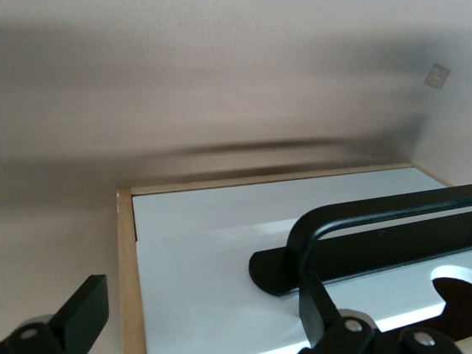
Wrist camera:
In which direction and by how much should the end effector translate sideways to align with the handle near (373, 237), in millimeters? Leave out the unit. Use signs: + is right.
+114
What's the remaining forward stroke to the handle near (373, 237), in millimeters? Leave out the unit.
61
